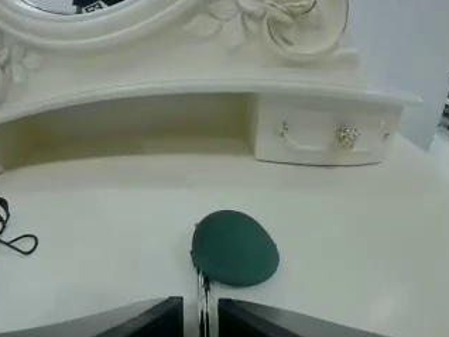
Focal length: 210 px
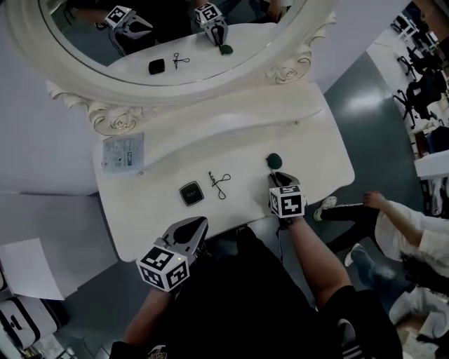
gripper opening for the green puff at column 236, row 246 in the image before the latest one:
0.053 m
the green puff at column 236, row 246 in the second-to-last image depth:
0.125 m
